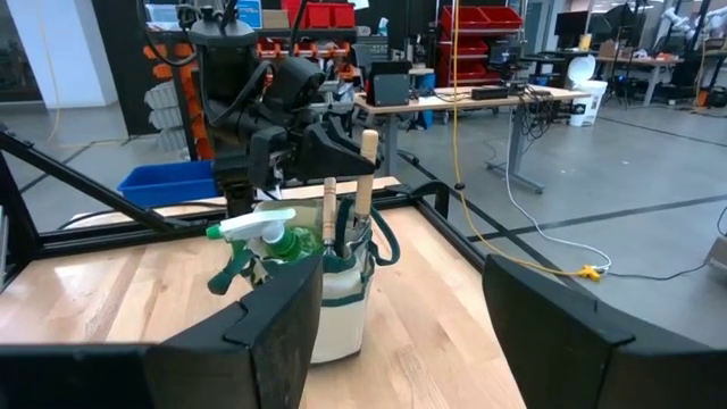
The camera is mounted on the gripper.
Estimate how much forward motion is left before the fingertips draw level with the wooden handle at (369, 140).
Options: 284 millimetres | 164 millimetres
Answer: 284 millimetres
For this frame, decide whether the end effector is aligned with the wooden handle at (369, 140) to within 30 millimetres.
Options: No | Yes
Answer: Yes
